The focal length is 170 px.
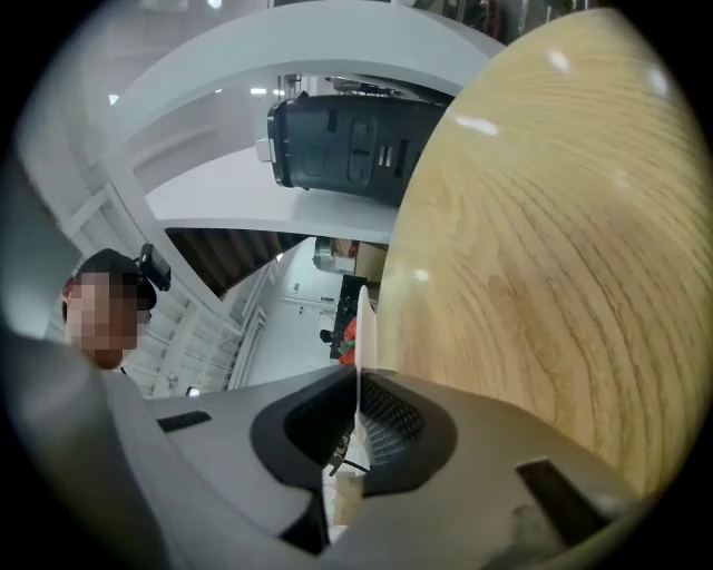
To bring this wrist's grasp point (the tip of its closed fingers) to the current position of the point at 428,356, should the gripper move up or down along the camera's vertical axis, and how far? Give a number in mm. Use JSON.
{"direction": "down", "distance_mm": 30}

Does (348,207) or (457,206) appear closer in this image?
(457,206)

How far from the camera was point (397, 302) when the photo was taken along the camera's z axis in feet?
1.03

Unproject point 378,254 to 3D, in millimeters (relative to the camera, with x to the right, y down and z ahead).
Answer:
(129, -174, 1027)

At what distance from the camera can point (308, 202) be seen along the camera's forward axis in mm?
1064

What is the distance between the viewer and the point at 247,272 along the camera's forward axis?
92.57 inches

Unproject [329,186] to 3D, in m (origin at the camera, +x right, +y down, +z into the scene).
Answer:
(-0.160, -0.546, 0.871)

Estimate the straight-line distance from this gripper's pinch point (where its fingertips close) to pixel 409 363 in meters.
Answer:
0.14

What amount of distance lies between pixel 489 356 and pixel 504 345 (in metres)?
0.01

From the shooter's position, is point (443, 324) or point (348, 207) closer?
point (443, 324)

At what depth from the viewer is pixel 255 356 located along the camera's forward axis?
110.89 inches

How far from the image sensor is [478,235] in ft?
0.39

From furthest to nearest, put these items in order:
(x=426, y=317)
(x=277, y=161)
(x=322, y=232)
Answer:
1. (x=322, y=232)
2. (x=277, y=161)
3. (x=426, y=317)

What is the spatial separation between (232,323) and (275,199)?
87.12 inches

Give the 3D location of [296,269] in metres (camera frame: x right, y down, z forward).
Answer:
(-1.523, -0.310, 4.073)

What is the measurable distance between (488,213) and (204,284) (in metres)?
2.48

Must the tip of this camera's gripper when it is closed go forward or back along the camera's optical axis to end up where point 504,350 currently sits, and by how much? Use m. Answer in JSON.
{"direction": "back", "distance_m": 0.026}

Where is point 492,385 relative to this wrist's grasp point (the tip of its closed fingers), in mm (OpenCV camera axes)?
(95, 14, -26)

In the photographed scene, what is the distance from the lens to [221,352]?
224.8 centimetres

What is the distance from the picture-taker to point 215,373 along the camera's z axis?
2066 millimetres

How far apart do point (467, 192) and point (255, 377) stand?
3697 mm

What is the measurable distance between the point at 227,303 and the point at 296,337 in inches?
58.76

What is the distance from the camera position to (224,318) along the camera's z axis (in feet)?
6.72

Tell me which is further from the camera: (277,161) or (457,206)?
(277,161)

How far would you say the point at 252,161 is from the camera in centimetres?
163.4

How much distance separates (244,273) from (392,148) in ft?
8.51

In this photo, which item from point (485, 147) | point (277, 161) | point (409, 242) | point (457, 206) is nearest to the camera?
point (485, 147)
